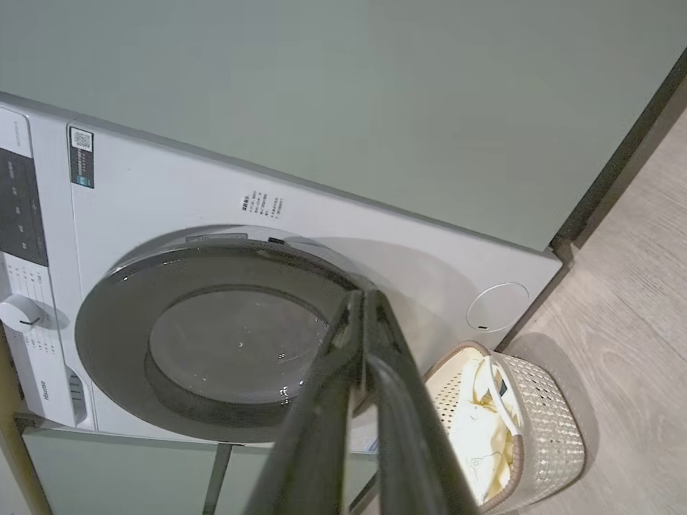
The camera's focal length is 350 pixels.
In terms of distance to the camera, which is greater: the point at (673, 154) or the point at (26, 423)?
The point at (26, 423), by depth.
Estimate depth: the point at (529, 461). In cm, please.
That's 39.5 cm.
Can you tell if the point at (564, 367) is more than 20 cm away from the camera?
Yes.
